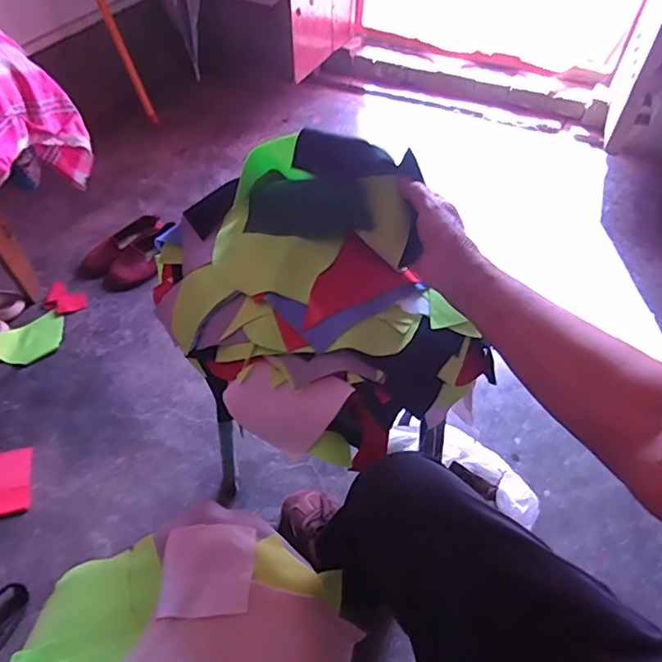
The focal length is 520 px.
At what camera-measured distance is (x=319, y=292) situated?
1.715 feet

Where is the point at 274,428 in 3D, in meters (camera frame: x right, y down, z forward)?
(-0.056, 0.097, 0.521)

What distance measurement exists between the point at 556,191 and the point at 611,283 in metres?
0.413

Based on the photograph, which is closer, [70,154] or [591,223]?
[70,154]

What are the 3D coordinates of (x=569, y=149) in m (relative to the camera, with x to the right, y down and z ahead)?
(0.774, -0.590, 1.707)

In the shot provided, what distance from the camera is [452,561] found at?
437 millimetres

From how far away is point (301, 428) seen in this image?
51.2 cm

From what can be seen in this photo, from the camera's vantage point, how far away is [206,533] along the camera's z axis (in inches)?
22.60

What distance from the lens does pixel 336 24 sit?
5.755 feet

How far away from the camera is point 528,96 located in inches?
68.53

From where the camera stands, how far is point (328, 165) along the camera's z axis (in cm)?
51.3

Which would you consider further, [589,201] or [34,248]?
[589,201]

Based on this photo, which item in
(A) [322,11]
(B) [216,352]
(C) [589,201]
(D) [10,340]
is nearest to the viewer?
(B) [216,352]

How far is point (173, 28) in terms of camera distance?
174.2 centimetres

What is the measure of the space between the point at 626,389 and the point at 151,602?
1.554 feet

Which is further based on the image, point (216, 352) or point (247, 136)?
point (247, 136)

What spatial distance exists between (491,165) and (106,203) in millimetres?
1276

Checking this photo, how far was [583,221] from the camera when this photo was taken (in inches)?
72.53

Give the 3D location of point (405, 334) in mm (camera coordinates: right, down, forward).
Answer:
(75, 4, 527)

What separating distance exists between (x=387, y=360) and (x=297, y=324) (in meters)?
0.096

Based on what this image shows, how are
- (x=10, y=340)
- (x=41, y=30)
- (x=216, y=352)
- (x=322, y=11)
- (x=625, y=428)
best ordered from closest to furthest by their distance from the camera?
(x=625, y=428) < (x=216, y=352) < (x=10, y=340) < (x=41, y=30) < (x=322, y=11)

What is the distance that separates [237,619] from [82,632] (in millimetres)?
144

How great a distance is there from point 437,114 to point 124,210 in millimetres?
1085
